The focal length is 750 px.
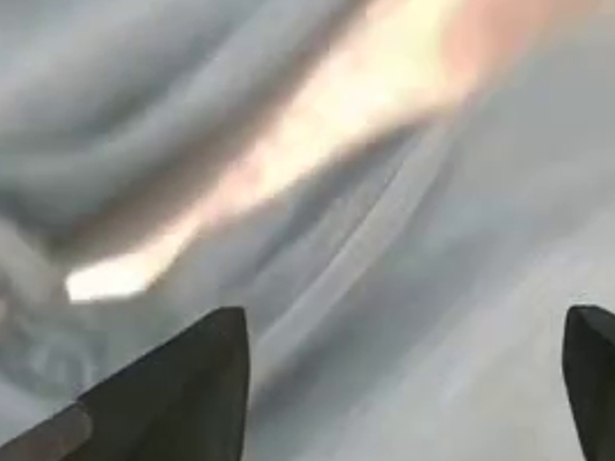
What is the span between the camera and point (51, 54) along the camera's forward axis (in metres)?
0.199

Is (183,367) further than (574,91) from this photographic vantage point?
No

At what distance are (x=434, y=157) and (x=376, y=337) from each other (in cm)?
5.5

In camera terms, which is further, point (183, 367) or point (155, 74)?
point (155, 74)

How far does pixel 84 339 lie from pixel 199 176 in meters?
0.051

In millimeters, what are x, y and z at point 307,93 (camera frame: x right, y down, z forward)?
(0, -39, 210)

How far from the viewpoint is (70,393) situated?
17.9 cm

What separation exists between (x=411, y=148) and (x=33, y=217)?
102 millimetres

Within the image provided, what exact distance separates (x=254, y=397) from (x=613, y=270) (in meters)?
0.107

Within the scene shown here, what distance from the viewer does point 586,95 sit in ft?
0.738

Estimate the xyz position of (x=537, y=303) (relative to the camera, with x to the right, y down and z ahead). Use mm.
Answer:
(63, 20, 202)

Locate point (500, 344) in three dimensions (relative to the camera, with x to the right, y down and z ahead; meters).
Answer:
(0.051, 0.030, 0.197)

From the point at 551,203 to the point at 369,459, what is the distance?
89 millimetres

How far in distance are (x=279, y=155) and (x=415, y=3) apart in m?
0.066

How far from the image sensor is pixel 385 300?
0.644ft

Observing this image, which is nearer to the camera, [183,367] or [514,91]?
[183,367]

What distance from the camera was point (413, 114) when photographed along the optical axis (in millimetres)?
214

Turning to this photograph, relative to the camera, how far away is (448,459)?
0.605 ft

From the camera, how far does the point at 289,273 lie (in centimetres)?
19.5

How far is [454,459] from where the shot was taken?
0.605ft

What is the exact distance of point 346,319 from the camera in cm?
19.3
